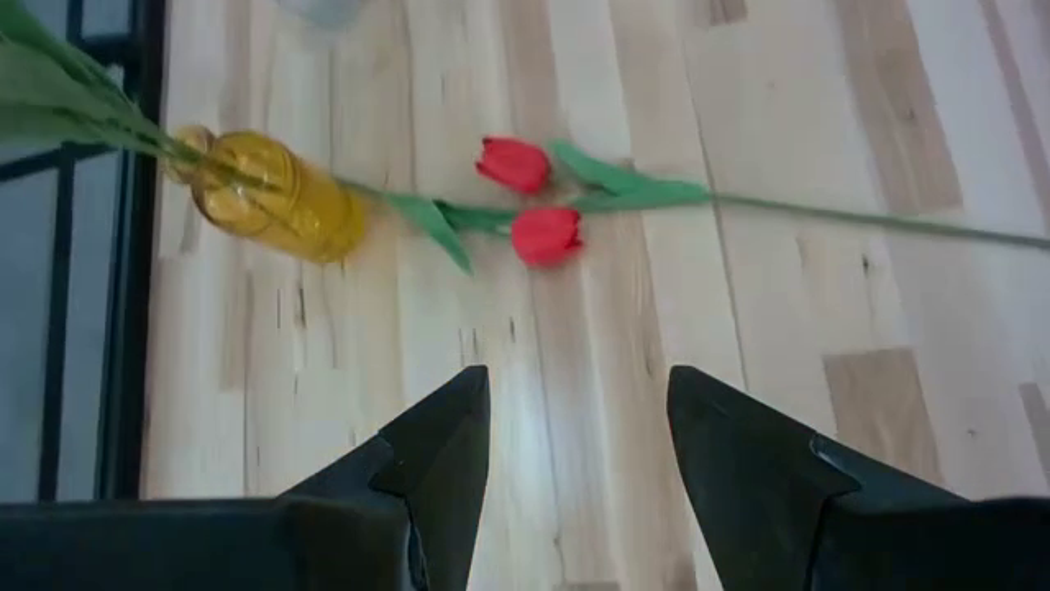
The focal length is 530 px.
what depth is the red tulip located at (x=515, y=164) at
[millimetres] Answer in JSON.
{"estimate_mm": 345}

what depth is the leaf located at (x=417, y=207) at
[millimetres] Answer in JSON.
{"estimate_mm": 378}

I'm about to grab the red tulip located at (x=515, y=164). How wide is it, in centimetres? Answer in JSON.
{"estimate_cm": 3.1}

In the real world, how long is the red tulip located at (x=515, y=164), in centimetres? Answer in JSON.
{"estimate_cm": 4.5}

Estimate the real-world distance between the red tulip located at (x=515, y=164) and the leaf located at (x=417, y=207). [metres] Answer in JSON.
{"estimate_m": 0.081}

